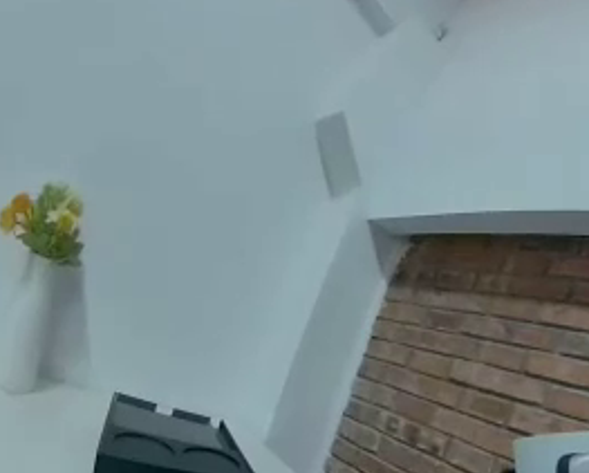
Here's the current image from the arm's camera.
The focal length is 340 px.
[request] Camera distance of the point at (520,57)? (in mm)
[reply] About 847 mm
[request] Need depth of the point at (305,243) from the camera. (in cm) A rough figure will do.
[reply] About 102 cm
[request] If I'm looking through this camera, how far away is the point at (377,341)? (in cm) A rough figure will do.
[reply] About 88 cm
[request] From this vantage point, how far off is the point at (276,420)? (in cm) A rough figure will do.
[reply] About 79 cm
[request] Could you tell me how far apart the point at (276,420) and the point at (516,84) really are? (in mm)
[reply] About 1088 mm
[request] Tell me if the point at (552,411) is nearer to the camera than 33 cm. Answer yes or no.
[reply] No
